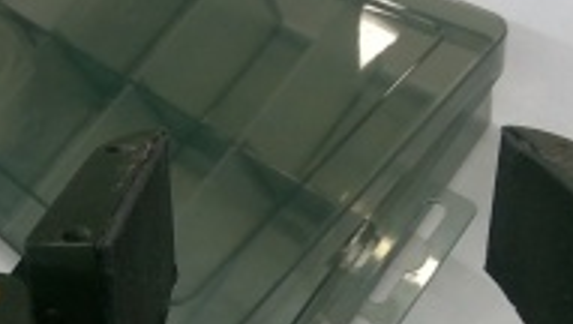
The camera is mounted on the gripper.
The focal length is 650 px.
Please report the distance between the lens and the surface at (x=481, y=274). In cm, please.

19.9 centimeters

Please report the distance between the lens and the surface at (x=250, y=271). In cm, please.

18.1 centimeters

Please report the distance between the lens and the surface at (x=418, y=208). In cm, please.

17.6 centimeters

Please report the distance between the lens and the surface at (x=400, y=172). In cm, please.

18.0 centimeters

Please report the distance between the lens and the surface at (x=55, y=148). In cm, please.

22.4 centimeters

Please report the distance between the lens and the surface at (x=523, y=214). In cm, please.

10.0 centimeters

